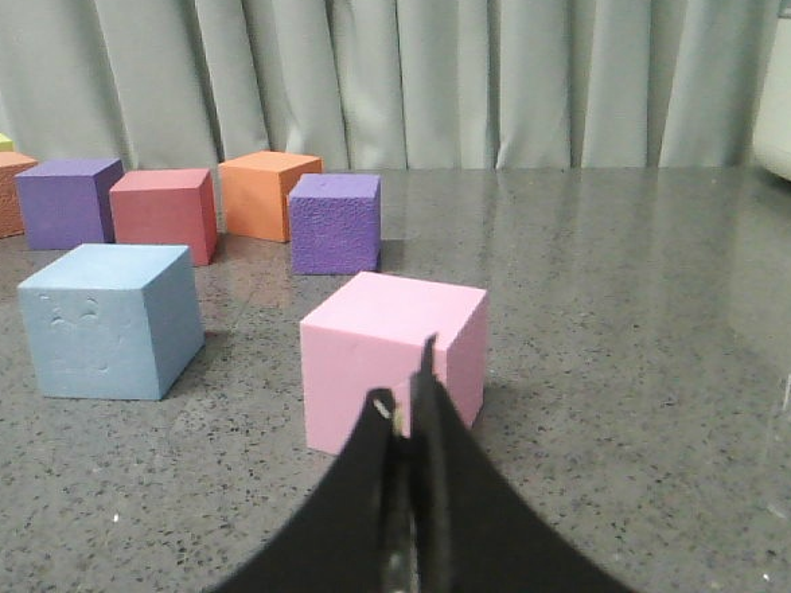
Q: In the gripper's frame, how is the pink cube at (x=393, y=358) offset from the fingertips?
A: left: 0.5 cm, down: 5.4 cm, forward: 12.3 cm
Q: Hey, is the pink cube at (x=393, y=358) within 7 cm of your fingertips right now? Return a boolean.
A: false
